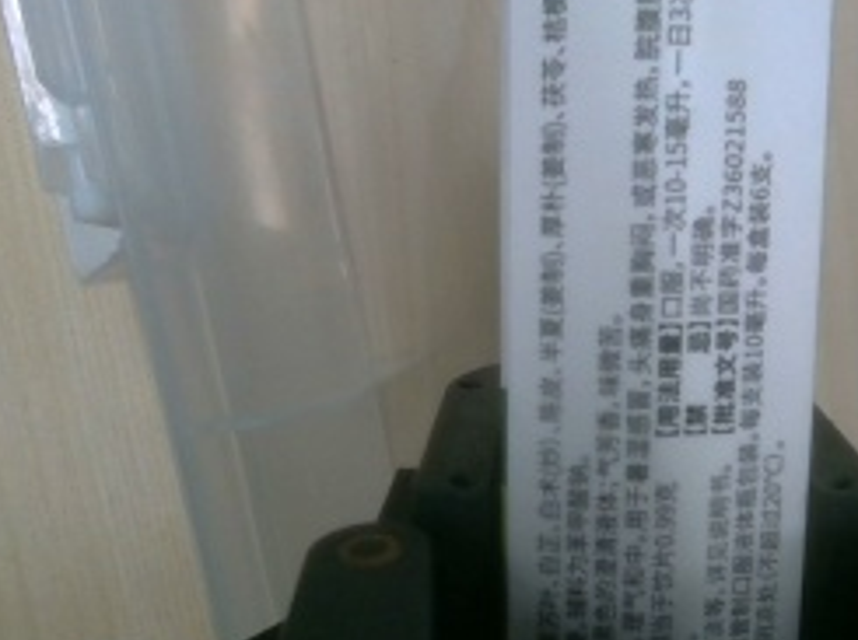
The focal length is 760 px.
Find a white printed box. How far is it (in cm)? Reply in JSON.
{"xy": [660, 306], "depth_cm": 6.8}
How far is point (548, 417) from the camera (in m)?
0.07
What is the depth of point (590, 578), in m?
0.07
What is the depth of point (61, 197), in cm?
19.9
